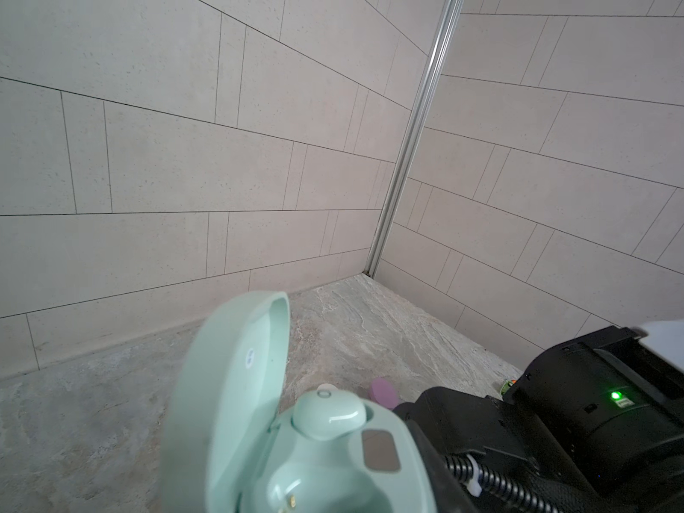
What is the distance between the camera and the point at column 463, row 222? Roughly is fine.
The camera is separated from the point at column 463, row 222 by 796 mm.
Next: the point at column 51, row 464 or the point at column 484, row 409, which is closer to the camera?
For the point at column 51, row 464 versus the point at column 484, row 409, closer to the camera is the point at column 484, row 409.
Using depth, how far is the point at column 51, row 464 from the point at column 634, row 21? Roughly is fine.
The estimated distance from the point at column 634, row 21 to the point at column 51, row 464 is 1069 mm.
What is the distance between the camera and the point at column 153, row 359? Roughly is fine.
The point at column 153, row 359 has a depth from the camera of 420 mm.
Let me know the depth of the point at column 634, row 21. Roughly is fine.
The point at column 634, row 21 sits 553 mm from the camera.
